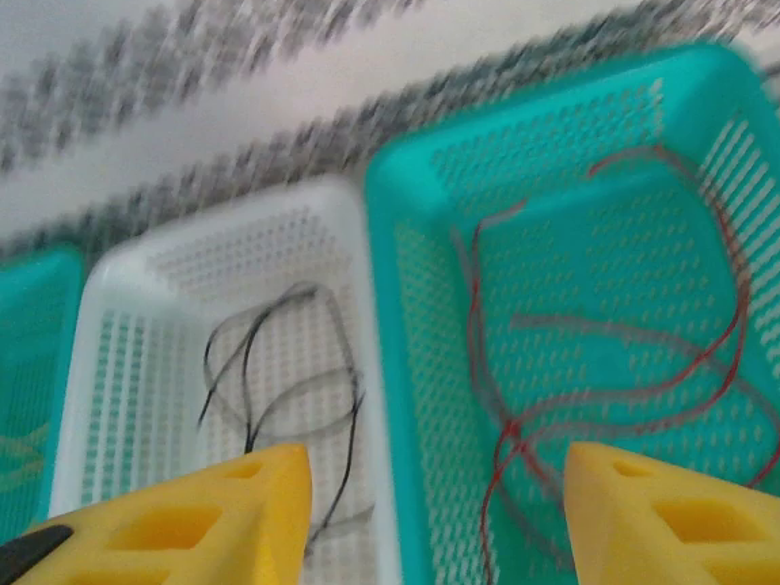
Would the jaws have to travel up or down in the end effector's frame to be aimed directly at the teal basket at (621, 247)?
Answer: Move the gripper down.
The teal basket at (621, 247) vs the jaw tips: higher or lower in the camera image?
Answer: In the camera image, the teal basket at (621, 247) appears higher than the jaw tips.
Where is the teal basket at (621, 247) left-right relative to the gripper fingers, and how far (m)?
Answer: Close to 0.145 m to the right.
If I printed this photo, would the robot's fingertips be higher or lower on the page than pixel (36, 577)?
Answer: The robot's fingertips are higher in the photo.
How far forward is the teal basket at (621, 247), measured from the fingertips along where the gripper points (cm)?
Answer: The teal basket at (621, 247): 30.6 cm.
